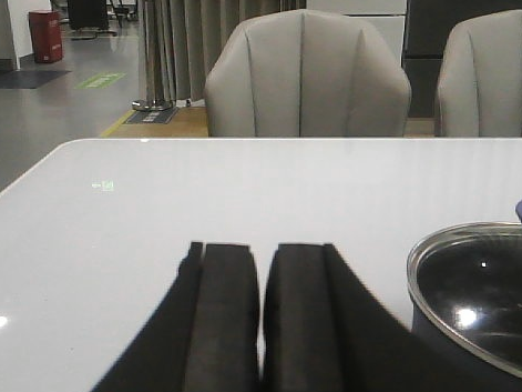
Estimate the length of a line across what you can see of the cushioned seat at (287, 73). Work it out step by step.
Actual span ≈ 44.5 cm
Opposite edges: (210, 73), (403, 73)
Span in pixels = 403 − 210 = 193 px
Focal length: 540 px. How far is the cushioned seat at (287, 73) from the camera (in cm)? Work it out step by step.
Depth = focal length × actual span ÷ span in pixels = 540 × 44.5 ÷ 193 = 124.5 cm
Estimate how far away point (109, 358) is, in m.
0.402
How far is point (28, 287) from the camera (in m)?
0.493
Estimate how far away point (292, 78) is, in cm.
134.0
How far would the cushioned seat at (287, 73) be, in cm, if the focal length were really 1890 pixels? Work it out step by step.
Depth = focal length × actual span ÷ span in pixels = 1890 × 44.5 ÷ 193 = 435.8 cm
